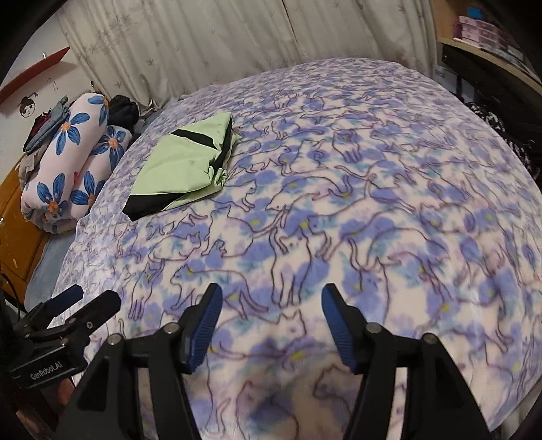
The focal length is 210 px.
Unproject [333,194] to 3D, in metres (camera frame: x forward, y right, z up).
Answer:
(0.315, 0.098, 0.061)

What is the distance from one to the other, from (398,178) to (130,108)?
4.585 feet

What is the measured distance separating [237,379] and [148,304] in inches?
7.59

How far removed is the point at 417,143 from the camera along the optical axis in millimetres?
334

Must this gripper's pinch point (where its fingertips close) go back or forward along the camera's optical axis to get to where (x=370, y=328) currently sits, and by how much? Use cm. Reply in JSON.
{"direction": "back", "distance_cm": 5.3}

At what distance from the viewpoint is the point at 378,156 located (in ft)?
1.12

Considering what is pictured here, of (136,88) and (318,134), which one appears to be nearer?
(318,134)

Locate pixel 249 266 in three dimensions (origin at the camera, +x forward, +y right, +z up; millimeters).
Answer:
(277, -31, -46)

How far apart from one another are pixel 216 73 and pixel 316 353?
1.55 metres

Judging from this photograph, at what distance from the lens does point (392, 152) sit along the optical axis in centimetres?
33.9

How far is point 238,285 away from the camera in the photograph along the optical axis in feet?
0.86

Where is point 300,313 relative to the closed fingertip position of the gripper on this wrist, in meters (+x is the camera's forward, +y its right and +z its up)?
(0.089, 0.031, -0.054)

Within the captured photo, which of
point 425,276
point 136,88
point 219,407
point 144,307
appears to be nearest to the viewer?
point 219,407

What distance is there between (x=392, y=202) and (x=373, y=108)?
13.46 inches

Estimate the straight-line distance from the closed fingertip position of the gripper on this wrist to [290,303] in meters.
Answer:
0.11

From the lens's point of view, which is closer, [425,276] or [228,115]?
[425,276]

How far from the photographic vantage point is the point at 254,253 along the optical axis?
0.944 ft

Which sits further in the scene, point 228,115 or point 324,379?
point 228,115

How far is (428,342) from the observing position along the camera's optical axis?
0.201 feet

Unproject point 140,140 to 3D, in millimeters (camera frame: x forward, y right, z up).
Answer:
(792, -645, 450)

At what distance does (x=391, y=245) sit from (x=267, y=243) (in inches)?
6.68

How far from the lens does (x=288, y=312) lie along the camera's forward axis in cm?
22.3

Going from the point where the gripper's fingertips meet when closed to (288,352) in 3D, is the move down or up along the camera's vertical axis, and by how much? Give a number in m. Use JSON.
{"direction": "down", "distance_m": 0.089}

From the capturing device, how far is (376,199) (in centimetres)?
28.8

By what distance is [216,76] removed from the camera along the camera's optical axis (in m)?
1.09

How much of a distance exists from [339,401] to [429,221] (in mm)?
259

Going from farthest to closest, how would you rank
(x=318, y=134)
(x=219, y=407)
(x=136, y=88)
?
(x=136, y=88), (x=318, y=134), (x=219, y=407)
